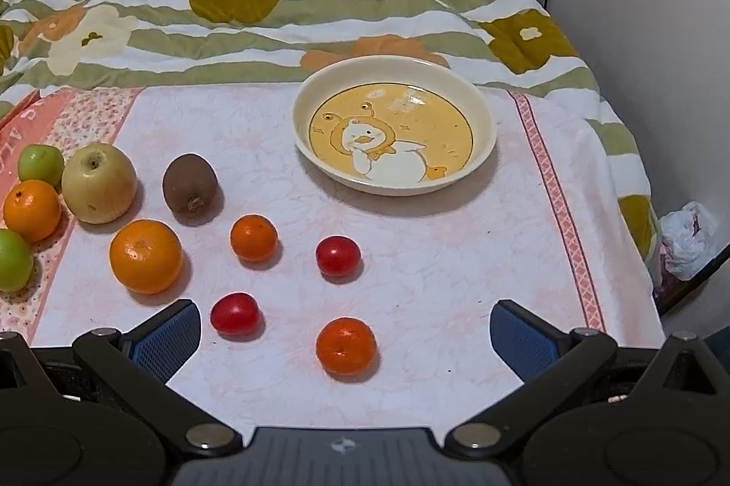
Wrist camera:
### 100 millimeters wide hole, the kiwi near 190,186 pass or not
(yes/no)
Yes.

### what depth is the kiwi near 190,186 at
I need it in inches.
14.4 inches.

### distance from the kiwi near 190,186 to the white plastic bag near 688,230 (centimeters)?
84.1 centimeters.

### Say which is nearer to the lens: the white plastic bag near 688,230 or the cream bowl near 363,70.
The cream bowl.

